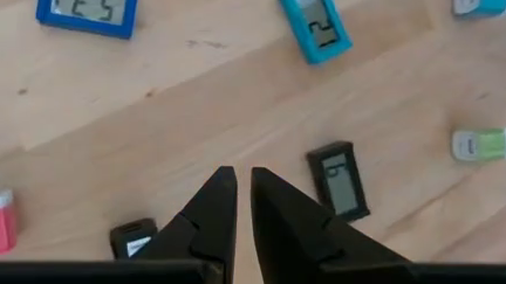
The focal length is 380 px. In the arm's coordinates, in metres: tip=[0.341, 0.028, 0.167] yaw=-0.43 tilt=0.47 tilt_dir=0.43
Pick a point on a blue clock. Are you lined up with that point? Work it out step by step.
Blue clock: pixel (88, 2)
Where the gripper would land: (147, 140)
Gap right in the picture: about -0.040 m
Gap up in the picture: about 0.093 m
Picture right, in the arm's axes = (cos(yaw), sin(yaw)) = (cos(-0.43), sin(-0.43)) = (0.909, -0.417)
Picture up, in the arm's axes = (-sin(yaw), cos(yaw)) = (0.417, 0.909)
Move = gap right * picture right + gap up * picture up = -0.040 * (0.909, -0.417) + 0.093 * (0.417, 0.909) = (0.002, 0.101) m
Target = tip + move = (0.341, 0.028) + (0.002, 0.101) = (0.343, 0.129) m
Length of the move = sqrt(0.002^2 + 0.101^2) = 0.101 m
Lined up (within 0.02 m)? 0.101 >= 0.02, so no
